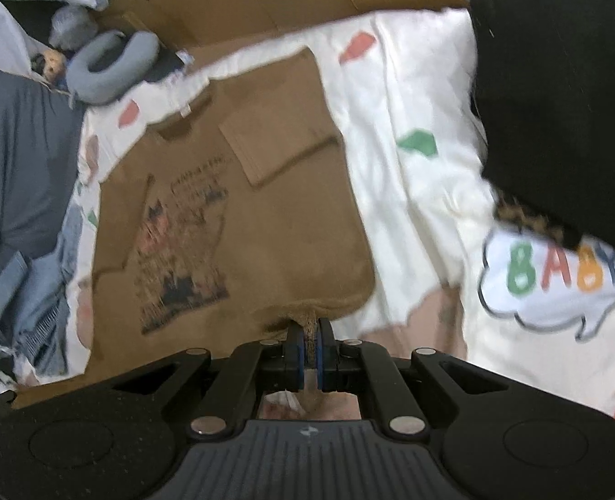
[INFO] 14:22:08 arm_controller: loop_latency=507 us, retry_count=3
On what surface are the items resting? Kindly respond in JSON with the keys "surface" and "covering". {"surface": "bed", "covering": "white patterned fabric"}
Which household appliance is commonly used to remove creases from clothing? An iron
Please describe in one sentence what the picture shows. A black two-fingered gripper is positioned at the edge of a brown printed T-shirt that lies partly folded on a bed, with other clothing and a neck pillow nearby.
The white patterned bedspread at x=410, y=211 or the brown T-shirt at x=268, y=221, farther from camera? The brown T-shirt
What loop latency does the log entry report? 507 us
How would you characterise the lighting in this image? The scene is evenly lit, with soft and rather muted light.
